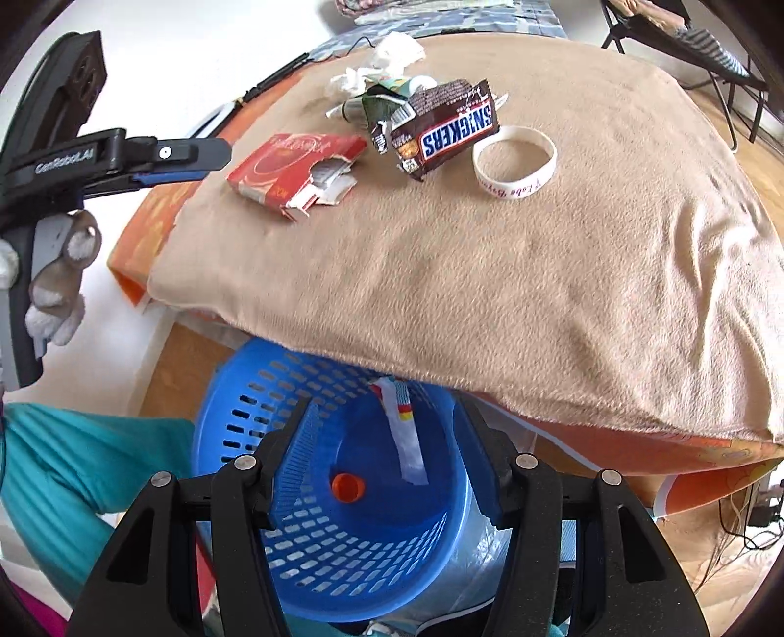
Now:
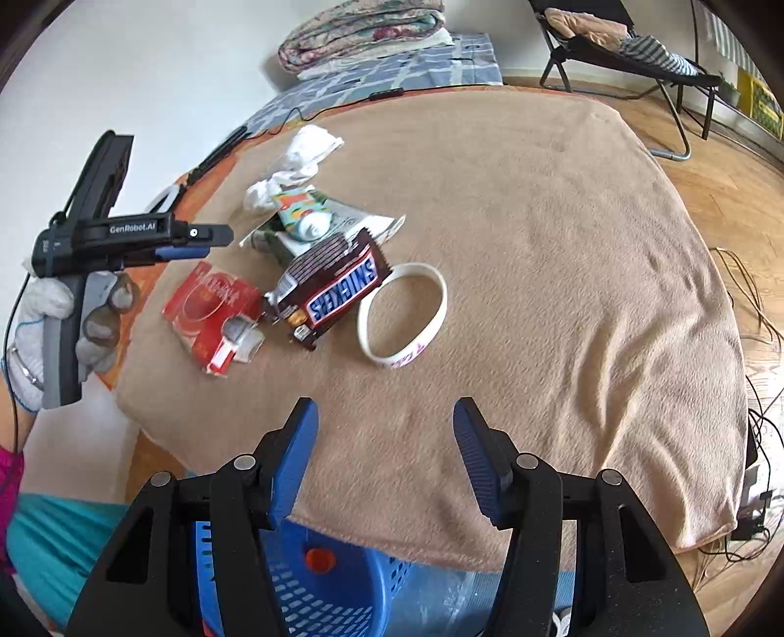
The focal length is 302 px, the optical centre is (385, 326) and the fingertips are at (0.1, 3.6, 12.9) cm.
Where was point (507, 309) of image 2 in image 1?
[607, 174]
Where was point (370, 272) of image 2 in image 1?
[488, 117]
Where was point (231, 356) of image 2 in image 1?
[314, 199]
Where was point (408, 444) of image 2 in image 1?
[532, 269]
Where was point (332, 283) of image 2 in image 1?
[451, 119]
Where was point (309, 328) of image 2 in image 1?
[419, 163]
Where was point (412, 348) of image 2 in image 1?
[532, 180]
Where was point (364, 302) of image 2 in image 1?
[476, 146]
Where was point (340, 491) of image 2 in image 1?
[455, 318]
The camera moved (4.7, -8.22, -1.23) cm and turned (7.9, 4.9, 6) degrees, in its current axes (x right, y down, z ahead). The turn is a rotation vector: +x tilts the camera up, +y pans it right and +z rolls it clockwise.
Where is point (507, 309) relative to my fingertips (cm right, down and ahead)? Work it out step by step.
In image 1: (607, 174)
Lens distortion: too large to triangulate
Depth by eye: about 17.6 cm
Right of the camera: about 7.5 cm
Down from the camera: about -1.0 cm
From the fingertips = (right, down, depth) - fingertips = (7.5, -1.0, 17.6) - (0.1, 3.6, 12.9) = (7.4, -4.6, 4.7) cm
Between the fingers? no
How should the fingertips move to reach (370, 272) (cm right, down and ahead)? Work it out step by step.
In image 1: (488, 117)
Lens distortion: too large to triangulate
Depth by eye: about 18.5 cm
Right of the camera = (x - centre x) * depth / focal length = (370 - 385) * 18.5 / 302 = -0.9 cm
Down from the camera = (y - centre y) * depth / focal length = (272 - 326) * 18.5 / 302 = -3.3 cm
From the fingertips = (right, down, depth) - fingertips = (-0.9, -3.3, 18.5) - (0.1, 3.6, 12.9) = (-1.0, -6.9, 5.6) cm
Between the fingers? no
